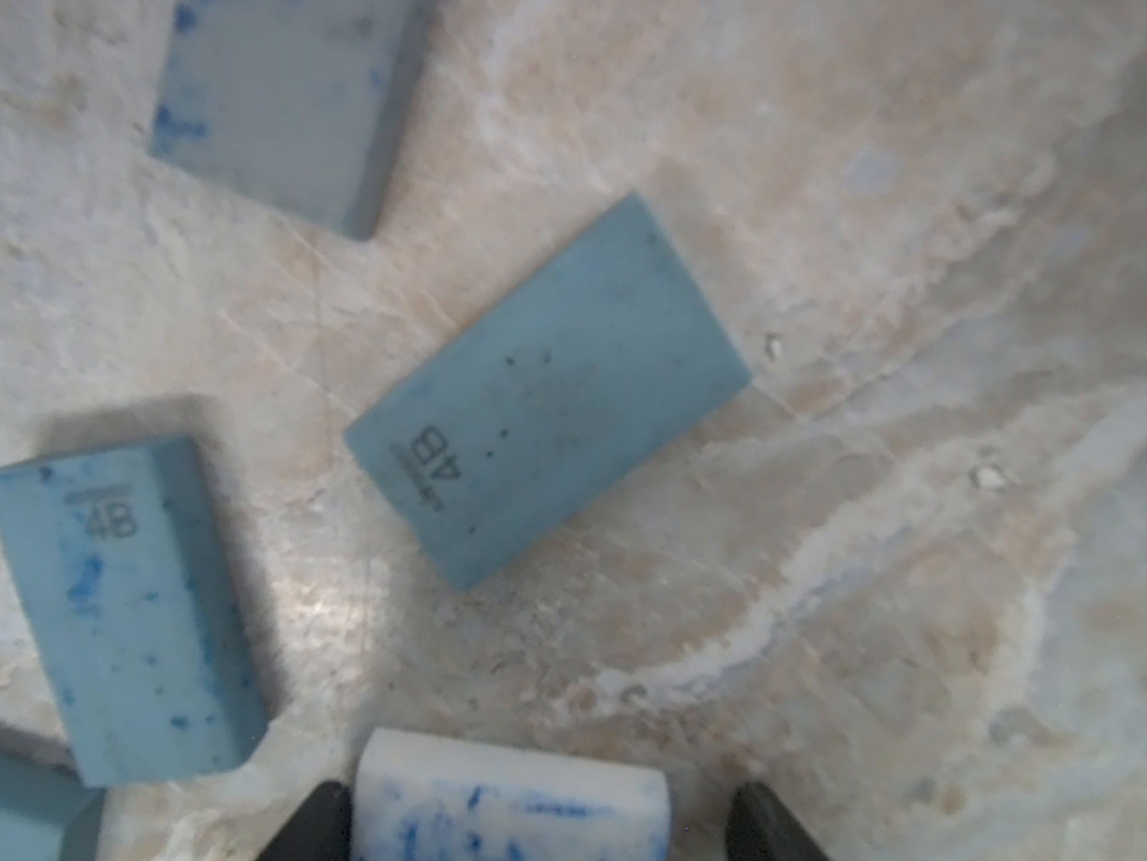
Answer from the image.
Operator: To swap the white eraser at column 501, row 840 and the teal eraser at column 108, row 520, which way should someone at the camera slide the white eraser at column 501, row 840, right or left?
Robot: left
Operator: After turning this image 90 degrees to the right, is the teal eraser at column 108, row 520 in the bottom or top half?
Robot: top
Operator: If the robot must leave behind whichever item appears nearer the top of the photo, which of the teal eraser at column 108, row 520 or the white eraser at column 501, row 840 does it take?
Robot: the white eraser
